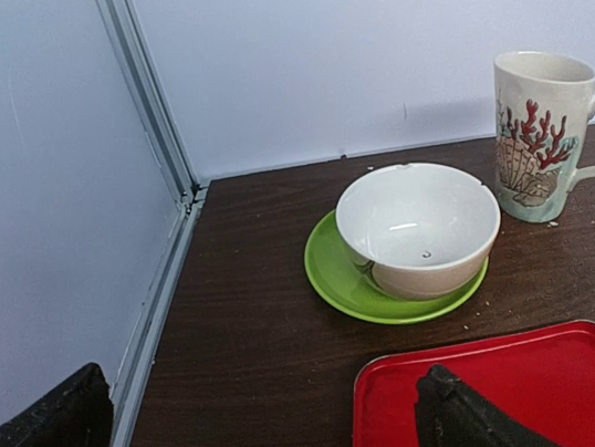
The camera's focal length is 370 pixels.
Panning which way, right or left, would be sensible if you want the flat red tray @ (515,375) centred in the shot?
Right.
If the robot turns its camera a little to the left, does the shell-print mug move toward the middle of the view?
No.
